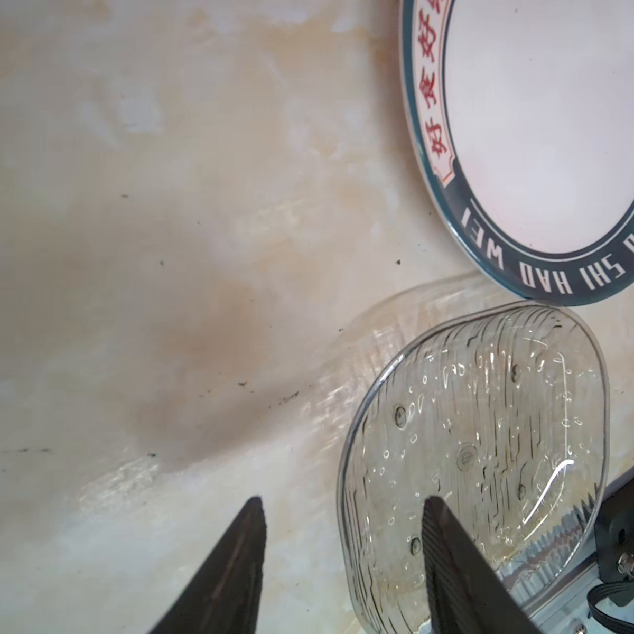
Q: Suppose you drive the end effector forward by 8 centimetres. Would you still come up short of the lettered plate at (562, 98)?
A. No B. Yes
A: B. Yes
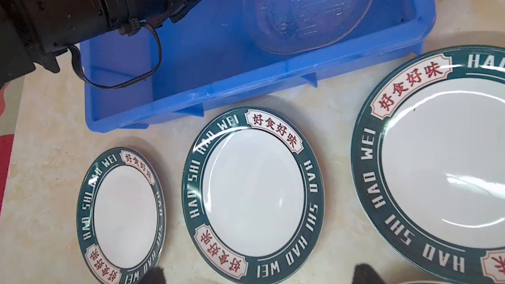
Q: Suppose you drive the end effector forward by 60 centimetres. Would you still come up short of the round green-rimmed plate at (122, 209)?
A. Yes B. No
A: B. No
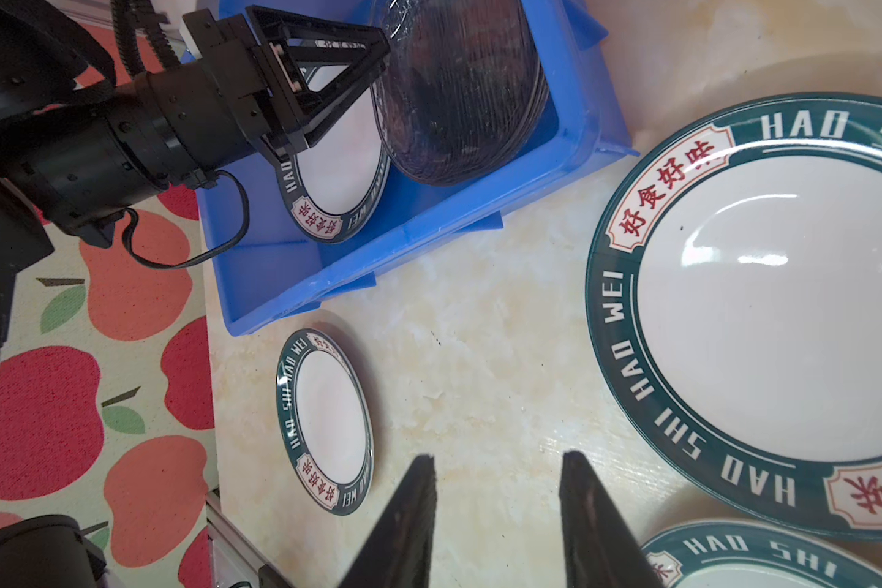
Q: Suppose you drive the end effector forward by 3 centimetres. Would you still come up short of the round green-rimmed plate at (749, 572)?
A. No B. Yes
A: B. Yes
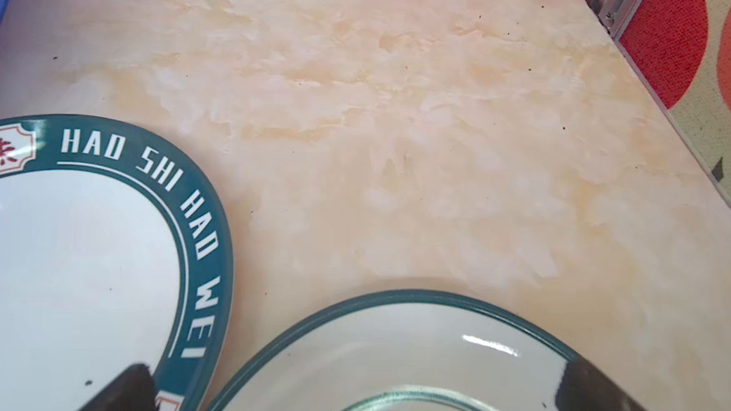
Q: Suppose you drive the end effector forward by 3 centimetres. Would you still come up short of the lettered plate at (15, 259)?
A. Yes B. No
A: A. Yes
